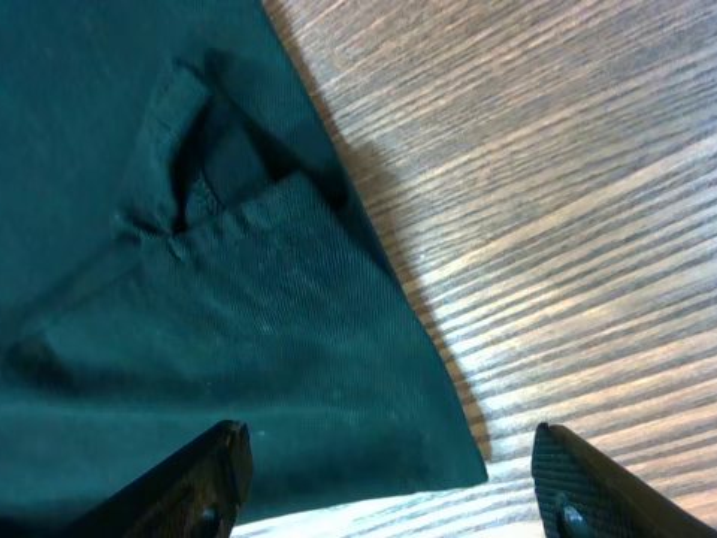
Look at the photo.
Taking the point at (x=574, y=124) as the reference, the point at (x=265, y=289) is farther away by 3.9 cm.
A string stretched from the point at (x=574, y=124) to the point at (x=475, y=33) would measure 3.4 cm.
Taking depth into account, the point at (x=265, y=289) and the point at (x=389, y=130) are 6.5 cm apart.
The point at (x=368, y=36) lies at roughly 12.8 cm from the camera.
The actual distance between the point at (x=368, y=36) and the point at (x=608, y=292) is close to 9.7 cm.
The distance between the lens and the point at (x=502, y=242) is 13.7 cm.
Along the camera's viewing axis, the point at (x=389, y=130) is 13.5 cm out.
